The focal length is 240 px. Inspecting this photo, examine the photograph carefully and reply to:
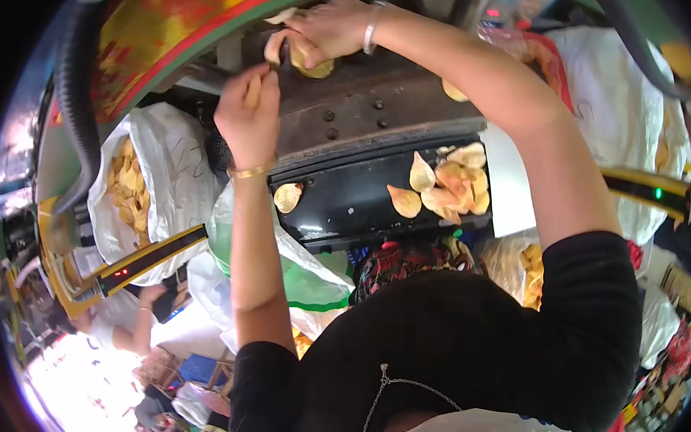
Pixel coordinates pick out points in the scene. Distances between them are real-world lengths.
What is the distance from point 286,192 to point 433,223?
0.35m

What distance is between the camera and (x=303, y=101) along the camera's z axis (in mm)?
340

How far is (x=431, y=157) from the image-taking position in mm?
490

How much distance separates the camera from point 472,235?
85.3 centimetres

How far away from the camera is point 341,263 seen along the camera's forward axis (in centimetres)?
74.9

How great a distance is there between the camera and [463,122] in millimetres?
382

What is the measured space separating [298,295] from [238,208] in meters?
0.46

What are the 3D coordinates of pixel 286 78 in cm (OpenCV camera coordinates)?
(-8.6, -19.5, 29.6)

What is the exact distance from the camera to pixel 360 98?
357 millimetres

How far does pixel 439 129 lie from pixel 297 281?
22.06 inches

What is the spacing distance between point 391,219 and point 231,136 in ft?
1.29

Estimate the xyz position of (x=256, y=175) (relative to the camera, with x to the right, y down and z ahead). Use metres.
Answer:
(-0.103, -0.047, 0.266)

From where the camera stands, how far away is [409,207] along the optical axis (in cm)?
51.2

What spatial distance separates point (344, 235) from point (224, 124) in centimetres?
39.8

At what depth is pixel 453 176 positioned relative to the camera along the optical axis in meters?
0.46

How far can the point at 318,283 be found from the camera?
2.425ft

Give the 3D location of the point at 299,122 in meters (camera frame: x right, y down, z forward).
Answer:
(-0.080, -0.160, 0.389)
